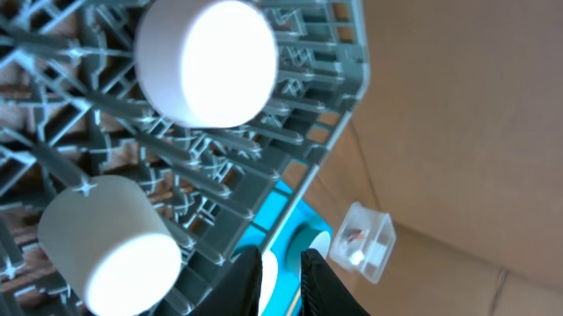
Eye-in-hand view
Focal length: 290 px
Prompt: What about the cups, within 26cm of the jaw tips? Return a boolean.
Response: True

